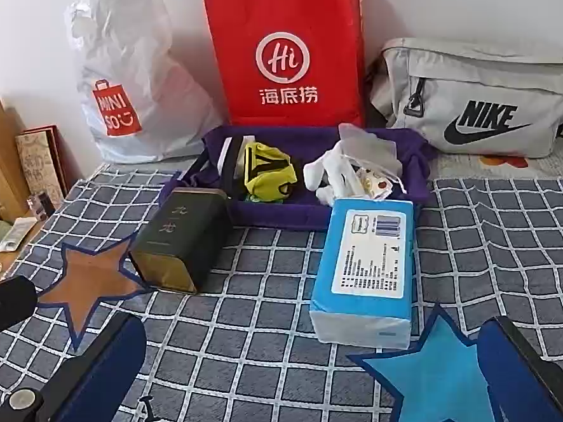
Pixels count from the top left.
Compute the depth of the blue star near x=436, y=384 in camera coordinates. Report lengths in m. roughly 0.309 m
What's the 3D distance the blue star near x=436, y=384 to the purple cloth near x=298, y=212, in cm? roughly 25.6 cm
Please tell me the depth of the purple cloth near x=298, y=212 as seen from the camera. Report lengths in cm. roughly 47.4 cm
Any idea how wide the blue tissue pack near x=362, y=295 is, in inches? roughly 3.4 in
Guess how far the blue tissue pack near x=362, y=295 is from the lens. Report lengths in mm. roughly 336 mm
